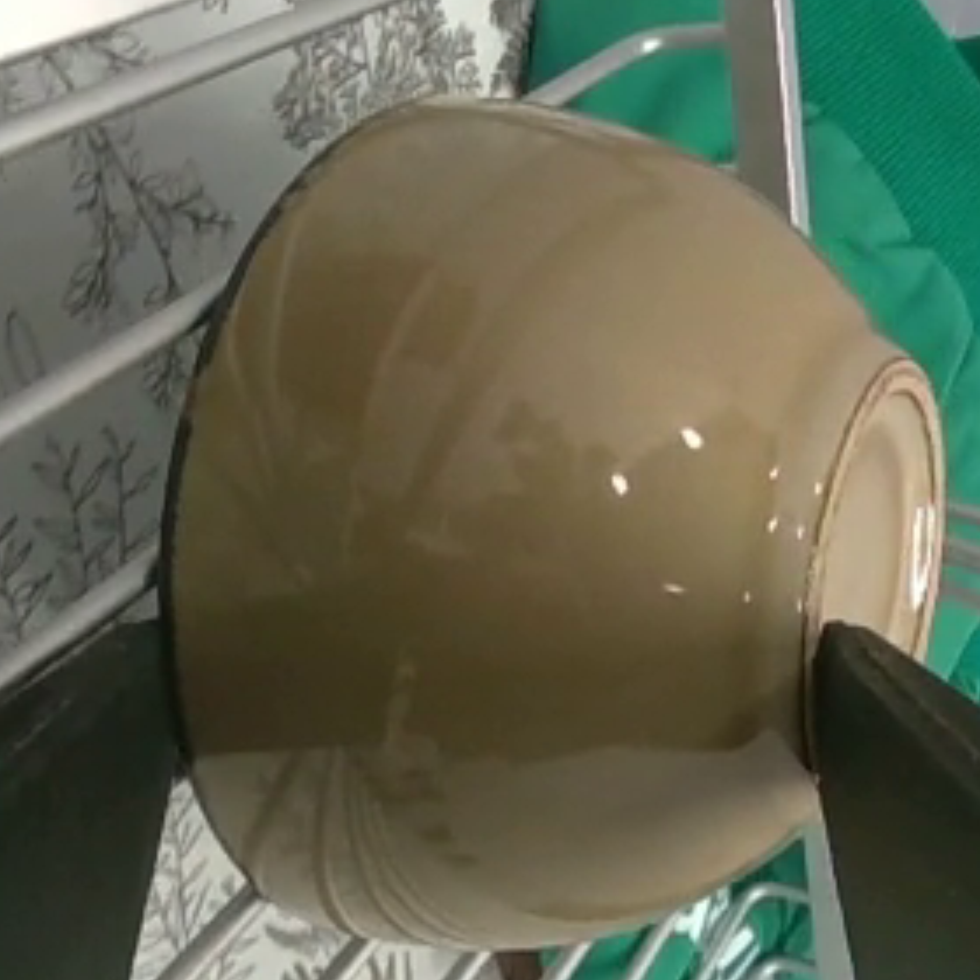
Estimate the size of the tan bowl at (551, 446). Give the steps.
Actual size ≈ 9.0 cm
Opposite edges: (505, 945), (601, 128)
Size in pixels = sqrt((601 - 505)^2 + (945 - 128)^2) = 823 px
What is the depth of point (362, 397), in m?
0.134
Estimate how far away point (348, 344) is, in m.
0.136
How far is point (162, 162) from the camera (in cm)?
20.0
